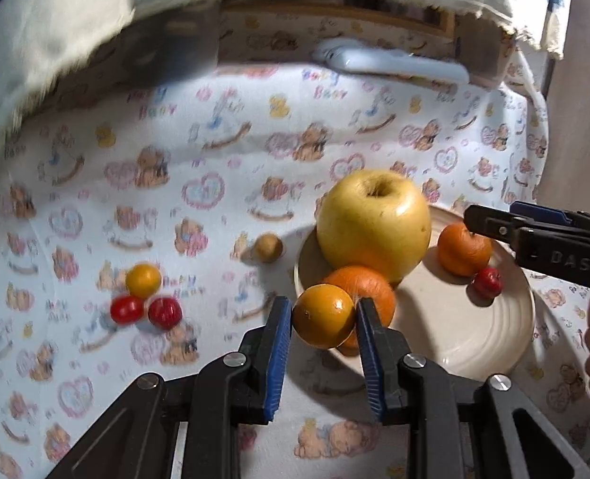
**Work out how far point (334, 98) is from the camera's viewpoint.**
about 8.3 inches

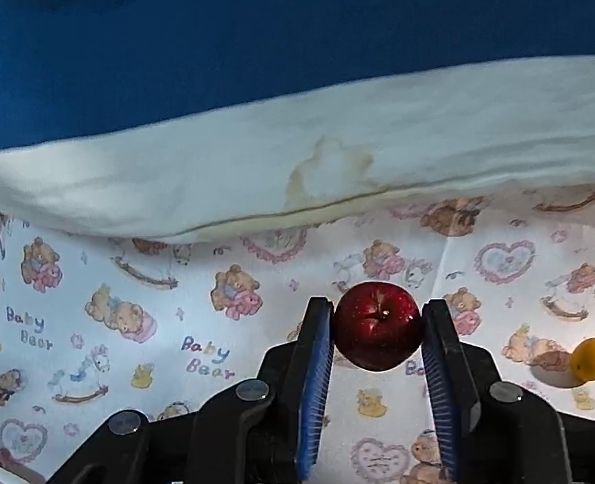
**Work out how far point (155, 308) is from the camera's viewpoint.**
about 9.8 inches

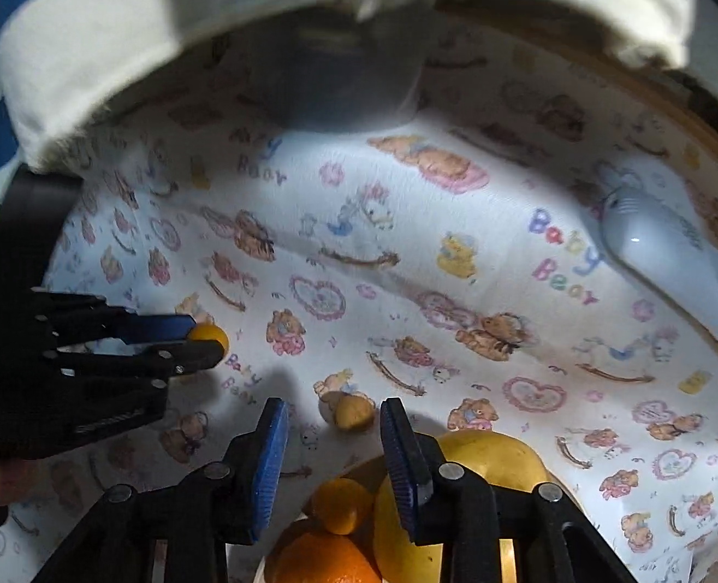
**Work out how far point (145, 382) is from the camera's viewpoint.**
about 4.8 inches

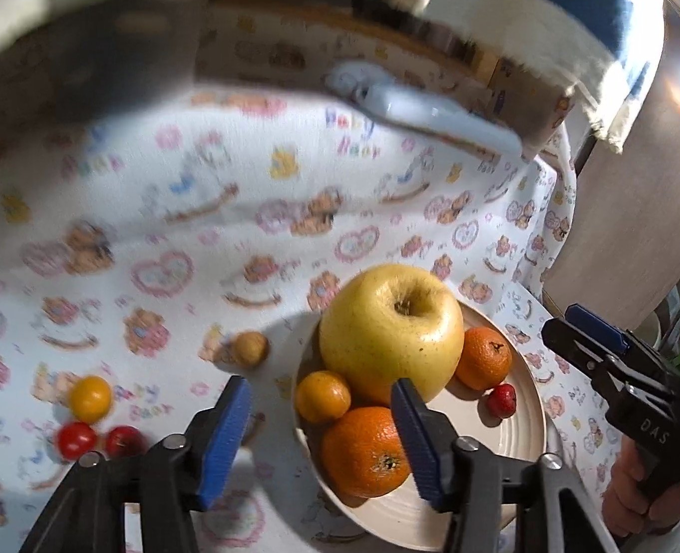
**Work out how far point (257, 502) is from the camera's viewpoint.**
about 5.0 inches

